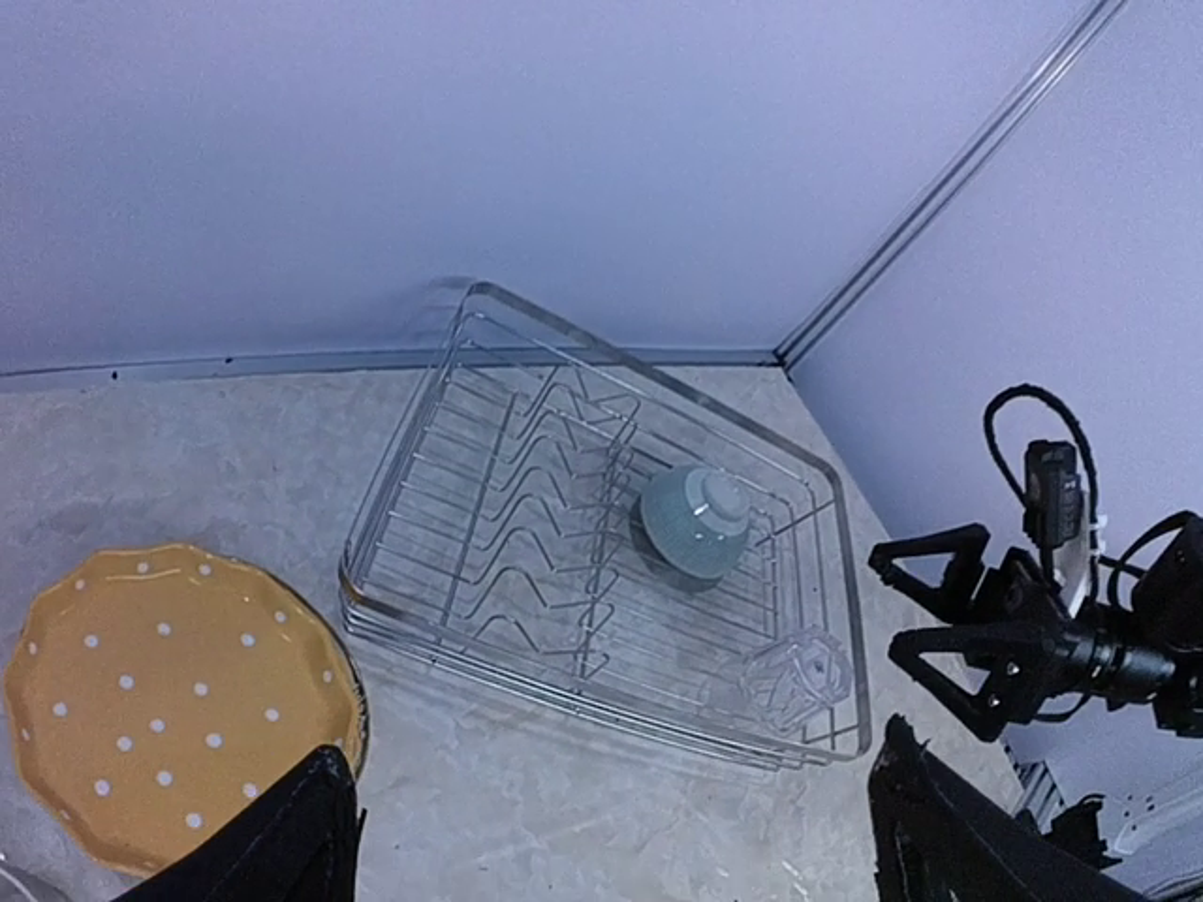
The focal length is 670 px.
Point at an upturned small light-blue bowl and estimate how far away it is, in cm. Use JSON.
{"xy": [696, 521], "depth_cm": 56.0}
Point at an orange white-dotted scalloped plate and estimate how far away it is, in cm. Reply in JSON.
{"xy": [171, 698], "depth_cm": 28.0}
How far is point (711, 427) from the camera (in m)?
0.766
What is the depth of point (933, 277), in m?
0.826
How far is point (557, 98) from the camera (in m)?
0.451
